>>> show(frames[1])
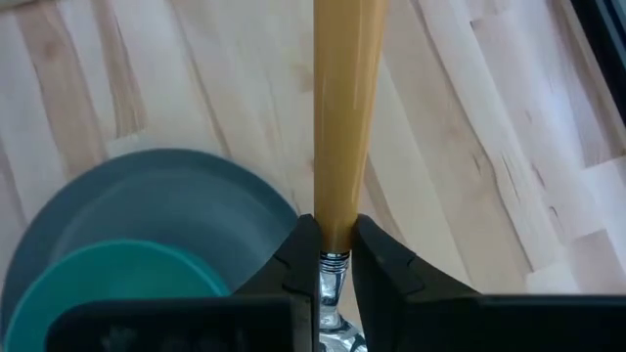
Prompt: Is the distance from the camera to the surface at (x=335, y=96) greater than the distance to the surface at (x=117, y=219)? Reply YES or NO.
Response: NO

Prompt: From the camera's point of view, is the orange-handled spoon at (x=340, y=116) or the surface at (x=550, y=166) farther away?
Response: The surface at (x=550, y=166)

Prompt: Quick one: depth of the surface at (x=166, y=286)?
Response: 9 inches

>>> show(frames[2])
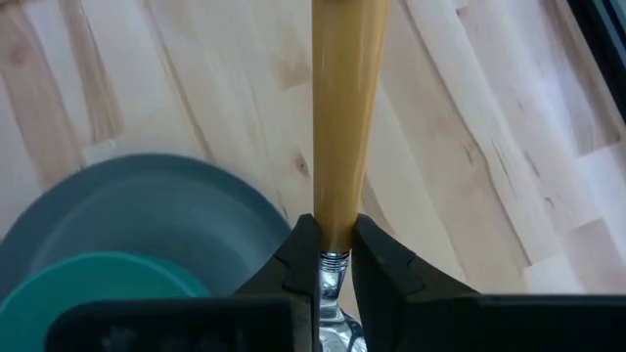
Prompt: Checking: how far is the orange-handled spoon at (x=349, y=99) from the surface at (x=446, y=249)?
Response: 9 inches

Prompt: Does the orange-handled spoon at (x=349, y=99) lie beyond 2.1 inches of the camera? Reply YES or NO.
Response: YES

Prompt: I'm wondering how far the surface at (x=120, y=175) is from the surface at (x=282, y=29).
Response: 7 inches

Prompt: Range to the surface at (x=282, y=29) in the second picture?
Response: 11 inches

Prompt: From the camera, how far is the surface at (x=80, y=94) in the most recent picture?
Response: 11 inches

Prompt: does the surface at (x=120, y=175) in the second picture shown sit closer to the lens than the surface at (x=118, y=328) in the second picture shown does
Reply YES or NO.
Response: NO

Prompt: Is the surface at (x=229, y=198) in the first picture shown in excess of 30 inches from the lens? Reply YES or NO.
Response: NO

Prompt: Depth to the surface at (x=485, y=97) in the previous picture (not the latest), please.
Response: 11 inches

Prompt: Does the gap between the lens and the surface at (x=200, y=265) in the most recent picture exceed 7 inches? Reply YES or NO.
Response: YES

